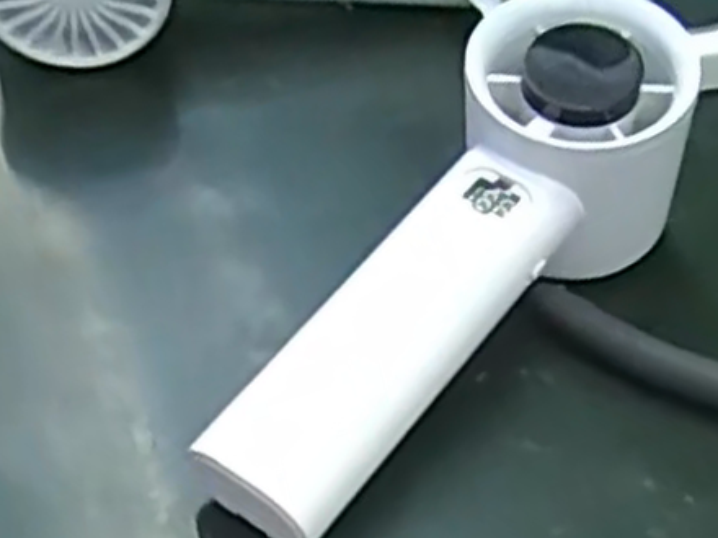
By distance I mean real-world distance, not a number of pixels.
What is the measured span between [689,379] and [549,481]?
46 mm

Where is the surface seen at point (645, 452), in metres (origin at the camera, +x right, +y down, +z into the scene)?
(0.068, 0.044, 0.281)

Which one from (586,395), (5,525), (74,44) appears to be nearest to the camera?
(5,525)

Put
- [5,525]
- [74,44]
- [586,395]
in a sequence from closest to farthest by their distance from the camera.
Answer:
1. [5,525]
2. [586,395]
3. [74,44]

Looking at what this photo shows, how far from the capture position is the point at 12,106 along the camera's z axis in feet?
1.222

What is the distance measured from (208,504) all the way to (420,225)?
0.081 meters

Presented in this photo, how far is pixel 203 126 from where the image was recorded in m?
0.391

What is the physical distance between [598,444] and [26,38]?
204 millimetres

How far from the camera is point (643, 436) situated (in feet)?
0.936

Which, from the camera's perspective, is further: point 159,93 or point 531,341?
point 159,93

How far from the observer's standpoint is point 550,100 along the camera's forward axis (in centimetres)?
28.8

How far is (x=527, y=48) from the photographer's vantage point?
12.05 inches

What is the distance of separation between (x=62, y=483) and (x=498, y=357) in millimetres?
107

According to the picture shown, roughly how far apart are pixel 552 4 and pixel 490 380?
0.098 metres

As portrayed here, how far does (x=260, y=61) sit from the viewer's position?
1.303ft

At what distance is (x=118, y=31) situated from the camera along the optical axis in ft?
1.209

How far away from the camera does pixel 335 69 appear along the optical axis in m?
0.404

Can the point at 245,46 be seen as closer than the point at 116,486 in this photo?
No

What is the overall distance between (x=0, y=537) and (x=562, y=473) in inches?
4.87

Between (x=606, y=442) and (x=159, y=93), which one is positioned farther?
(x=159, y=93)

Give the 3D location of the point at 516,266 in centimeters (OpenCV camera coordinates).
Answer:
(3.7, -0.1, 28.2)

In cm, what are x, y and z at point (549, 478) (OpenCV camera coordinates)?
(4.4, 4.9, 27.4)

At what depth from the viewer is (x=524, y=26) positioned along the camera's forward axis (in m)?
0.306
